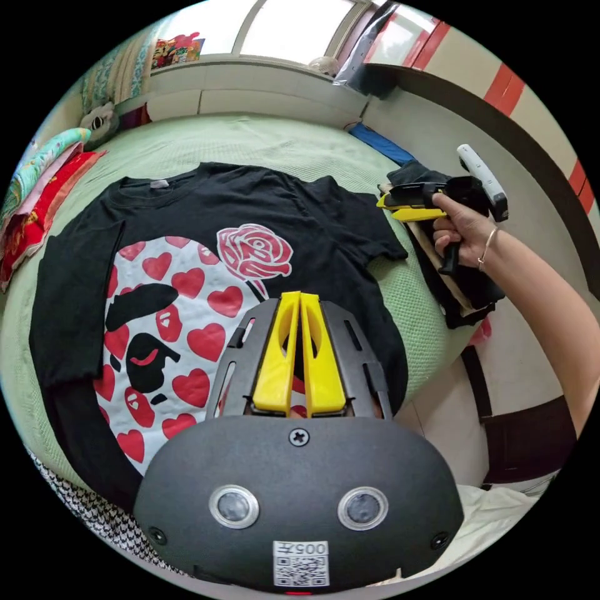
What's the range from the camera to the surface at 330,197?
Approximately 16in
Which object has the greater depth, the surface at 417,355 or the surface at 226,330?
The surface at 417,355
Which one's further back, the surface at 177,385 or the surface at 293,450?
The surface at 177,385
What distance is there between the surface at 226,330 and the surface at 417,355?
Approximately 14in
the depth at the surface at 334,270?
Approximately 12in
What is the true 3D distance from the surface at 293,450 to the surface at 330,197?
Approximately 19in
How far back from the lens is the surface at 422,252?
Approximately 16in
